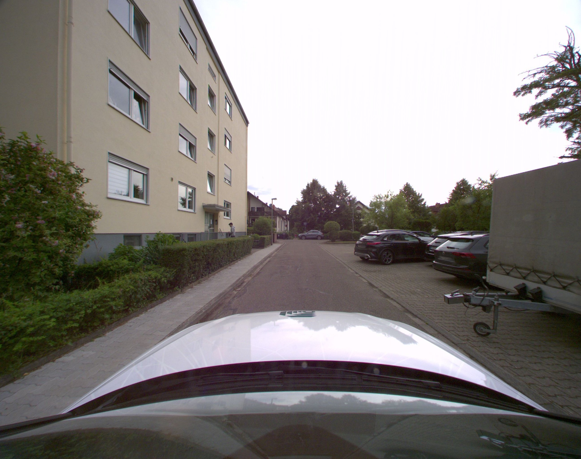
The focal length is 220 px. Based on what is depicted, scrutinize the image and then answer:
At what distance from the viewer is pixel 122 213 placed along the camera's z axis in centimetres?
705

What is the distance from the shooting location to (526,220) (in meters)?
3.41

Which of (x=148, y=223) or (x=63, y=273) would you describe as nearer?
(x=63, y=273)

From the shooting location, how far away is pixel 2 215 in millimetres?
3279

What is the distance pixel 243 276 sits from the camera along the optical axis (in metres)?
7.02

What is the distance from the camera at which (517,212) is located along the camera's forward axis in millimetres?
3573

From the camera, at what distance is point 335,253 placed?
14638mm

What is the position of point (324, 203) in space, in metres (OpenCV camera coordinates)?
(5.90, -4.79, 42.90)

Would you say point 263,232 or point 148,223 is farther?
point 263,232

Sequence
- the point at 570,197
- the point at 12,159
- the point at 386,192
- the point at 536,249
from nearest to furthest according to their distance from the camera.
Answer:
1. the point at 570,197
2. the point at 536,249
3. the point at 12,159
4. the point at 386,192

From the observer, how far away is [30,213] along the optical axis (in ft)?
10.8

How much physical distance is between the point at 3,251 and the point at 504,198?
8341 mm

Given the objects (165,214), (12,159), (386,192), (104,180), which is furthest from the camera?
(386,192)

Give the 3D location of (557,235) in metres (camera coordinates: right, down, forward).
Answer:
(3.63, 0.10, 3.00)

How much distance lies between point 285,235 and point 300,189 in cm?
937

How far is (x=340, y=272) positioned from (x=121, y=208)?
24.9 feet

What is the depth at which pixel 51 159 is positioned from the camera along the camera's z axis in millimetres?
3879

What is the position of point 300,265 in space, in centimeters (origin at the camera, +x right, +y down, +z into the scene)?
(25, 155, 921)

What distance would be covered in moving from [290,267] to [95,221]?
615 cm

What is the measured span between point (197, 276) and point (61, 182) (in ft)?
10.9

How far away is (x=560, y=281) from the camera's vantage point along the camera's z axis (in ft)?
9.69

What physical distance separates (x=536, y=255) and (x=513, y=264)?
0.39m

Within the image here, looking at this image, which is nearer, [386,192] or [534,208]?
[534,208]
